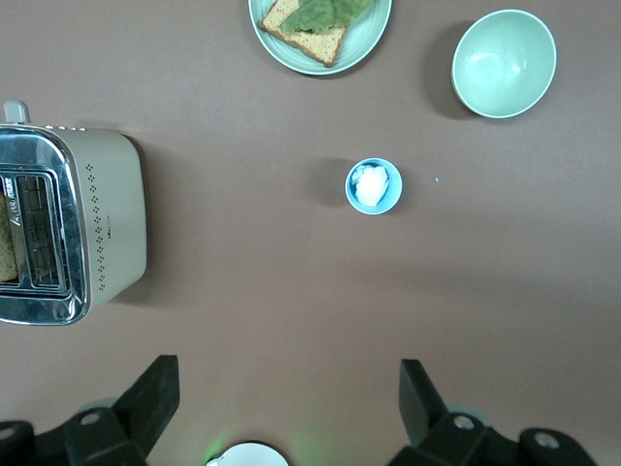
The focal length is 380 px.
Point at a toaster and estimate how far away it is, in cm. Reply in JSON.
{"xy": [72, 193], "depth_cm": 44.3}
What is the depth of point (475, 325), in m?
0.641
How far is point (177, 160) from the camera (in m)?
0.600
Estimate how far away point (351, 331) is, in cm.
65.7
